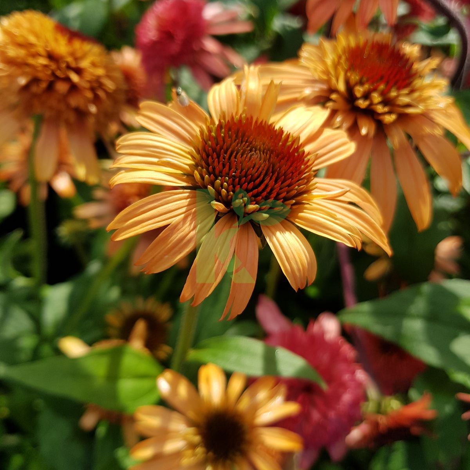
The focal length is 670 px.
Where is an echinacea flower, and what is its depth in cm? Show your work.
Position in the image: (237, 187)
Opposite edges: (117, 174), (376, 208)
Apparent size = sqrt((376 - 117)**2 + (208 - 174)**2) = 261 px
Real size ~ 7.5 cm
Depth = focal length * real size / apparent size = 670 * 7.5 / 261 = 19.3 cm
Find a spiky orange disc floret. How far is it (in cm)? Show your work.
Position in the image: (251, 164)
Opposite edges: (193, 150), (312, 180)
Apparent size = sqrt((312 - 193)**2 + (180 - 150)**2) = 123 px
Real size ~ 3.5 cm
Depth = focal length * real size / apparent size = 670 * 3.5 / 123 = 19.1 cm
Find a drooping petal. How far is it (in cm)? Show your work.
Position in the image: (411, 178)
Opposite edges: (393, 124), (427, 226)
Apparent size = sqrt((427 - 393)**2 + (226 - 124)**2) = 108 px
Real size ~ 3.5 cm
Depth = focal length * real size / apparent size = 670 * 3.5 / 108 = 21.7 cm
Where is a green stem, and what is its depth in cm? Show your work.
Position in the image: (36, 214)
Opposite edges: (33, 118), (40, 284)
Apparent size = sqrt((40 - 33)**2 + (284 - 118)**2) = 166 px
Real size ~ 6.6 cm
Depth = focal length * real size / apparent size = 670 * 6.6 / 166 = 26.6 cm
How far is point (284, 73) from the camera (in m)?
0.233
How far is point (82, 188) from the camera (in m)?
0.346
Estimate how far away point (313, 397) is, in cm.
23.3
